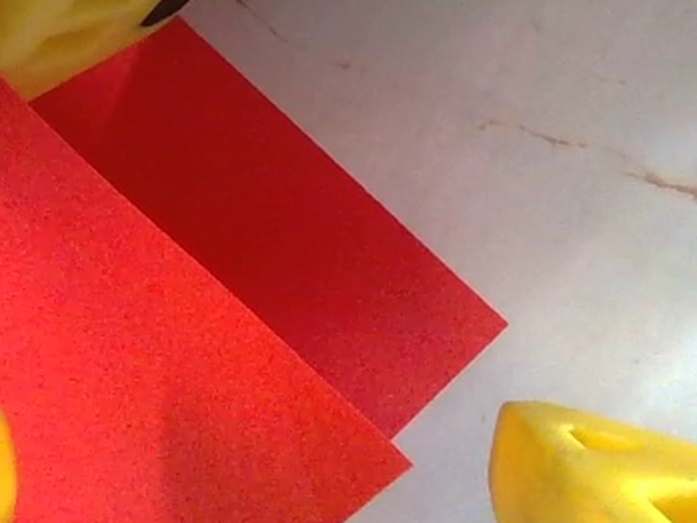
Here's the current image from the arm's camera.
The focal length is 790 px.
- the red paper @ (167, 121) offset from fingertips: 1 centimeter left, then 2 centimeters up, then 6 centimeters forward.
